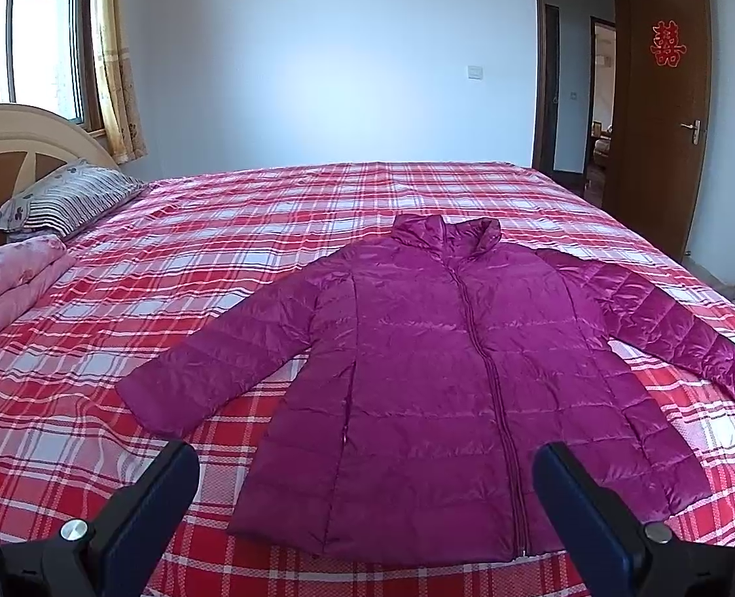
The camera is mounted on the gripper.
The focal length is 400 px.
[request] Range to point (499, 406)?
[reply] 0.363m.
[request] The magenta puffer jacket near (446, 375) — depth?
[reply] 0.402m.
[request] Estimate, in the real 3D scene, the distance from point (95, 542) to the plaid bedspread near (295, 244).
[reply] 0.790m.
